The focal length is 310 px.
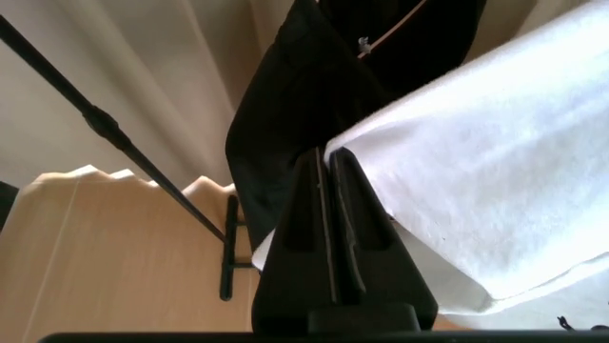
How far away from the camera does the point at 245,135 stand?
0.818ft

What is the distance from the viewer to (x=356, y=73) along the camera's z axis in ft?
0.744

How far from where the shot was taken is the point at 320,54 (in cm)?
21.4

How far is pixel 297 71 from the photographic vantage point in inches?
8.86

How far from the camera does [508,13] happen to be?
1.777ft

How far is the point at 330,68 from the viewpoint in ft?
0.734
